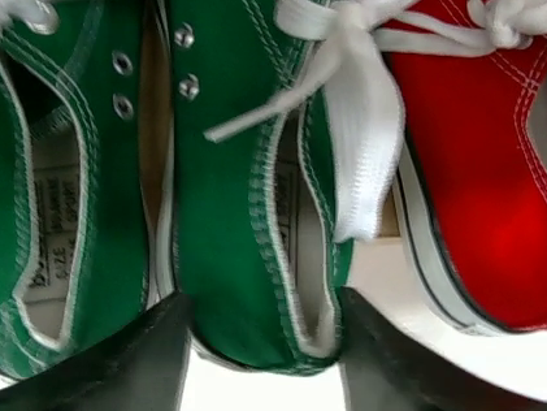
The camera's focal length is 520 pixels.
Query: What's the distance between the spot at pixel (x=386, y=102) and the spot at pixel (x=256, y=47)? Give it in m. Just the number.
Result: 0.045
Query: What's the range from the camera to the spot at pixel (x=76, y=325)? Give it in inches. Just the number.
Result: 5.0
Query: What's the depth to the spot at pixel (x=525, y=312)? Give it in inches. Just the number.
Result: 6.7
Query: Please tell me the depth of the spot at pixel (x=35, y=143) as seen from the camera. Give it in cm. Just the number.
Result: 14.5
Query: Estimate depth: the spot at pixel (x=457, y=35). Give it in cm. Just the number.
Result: 19.5
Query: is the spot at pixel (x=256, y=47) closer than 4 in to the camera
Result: nope
